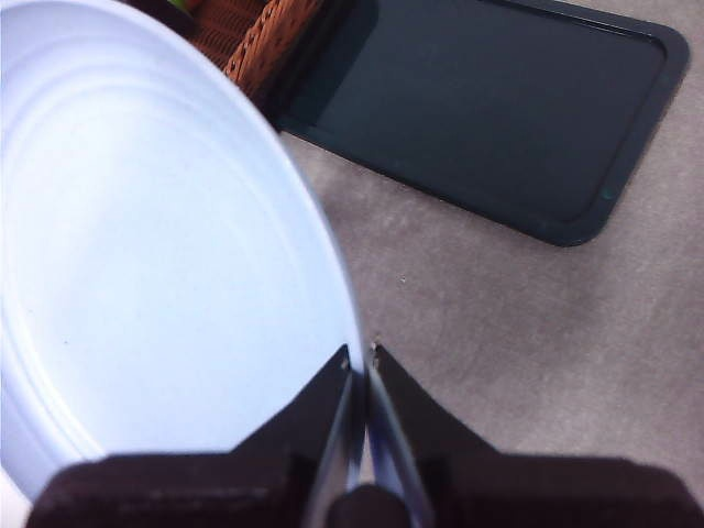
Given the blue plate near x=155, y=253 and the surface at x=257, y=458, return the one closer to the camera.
That would be the surface at x=257, y=458.

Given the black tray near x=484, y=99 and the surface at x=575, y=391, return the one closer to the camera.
That would be the surface at x=575, y=391.

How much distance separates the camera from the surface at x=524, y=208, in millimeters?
Close to 321 mm.

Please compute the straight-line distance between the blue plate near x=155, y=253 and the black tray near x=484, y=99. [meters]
~0.265 m

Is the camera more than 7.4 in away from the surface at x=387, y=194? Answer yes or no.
Yes.

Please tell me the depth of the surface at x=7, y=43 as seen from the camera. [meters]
About 0.150 m.

